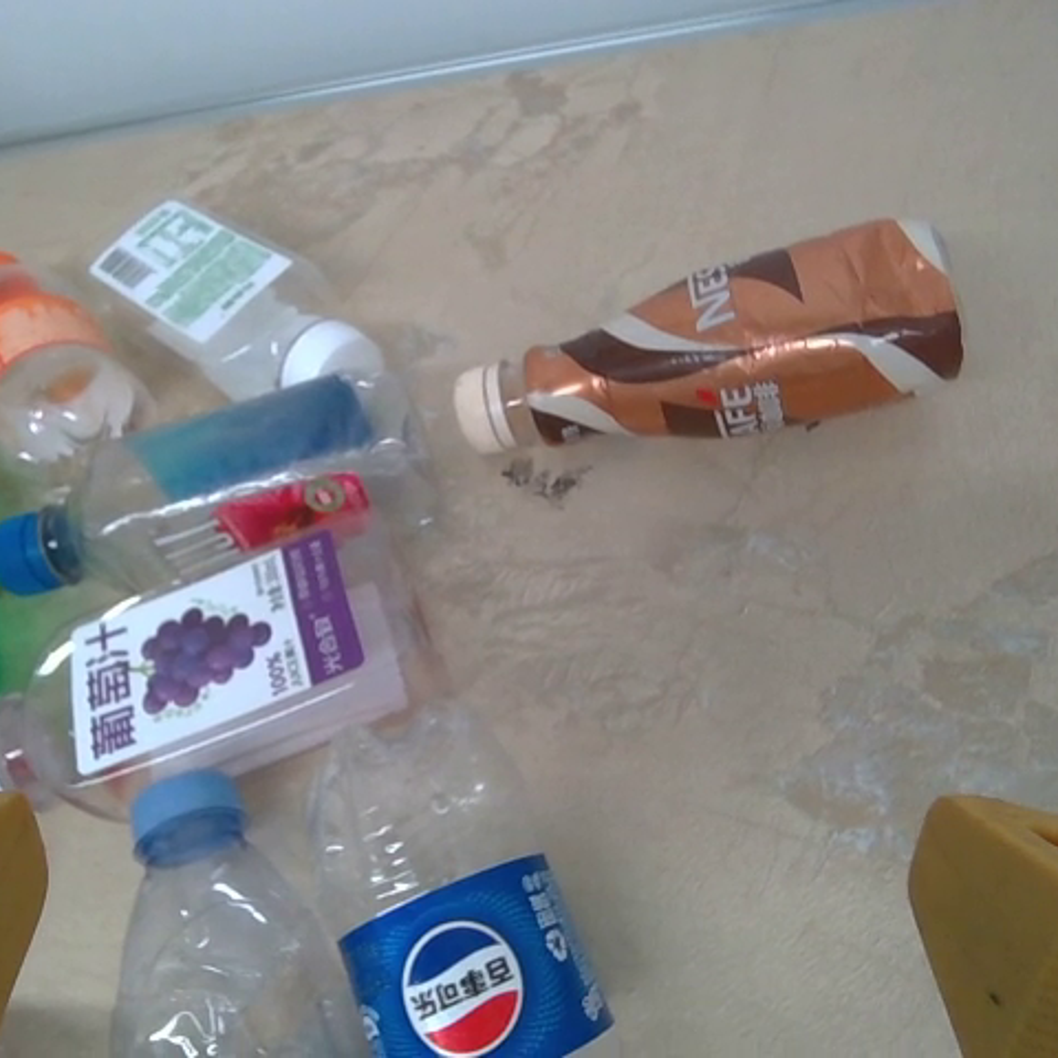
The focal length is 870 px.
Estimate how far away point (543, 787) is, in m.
0.265
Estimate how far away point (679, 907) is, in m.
0.240
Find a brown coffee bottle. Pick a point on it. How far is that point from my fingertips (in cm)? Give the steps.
Where the fingertips would meet: at (475, 836), depth: about 9.4 cm
Brown coffee bottle: at (739, 353), depth: about 27.1 cm
Ahead = object depth - fingertip depth = 27.1 - 9.4 = 17.7 cm
Right of the fingertips: about 8.4 cm
Down from the fingertips: about -8.7 cm
Straight-line distance = sqrt(ahead^2 + right^2 + down^2) = sqrt(17.7^2 + 8.4^2 + (-8.7)^2) = 21.4 cm
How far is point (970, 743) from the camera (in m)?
0.245
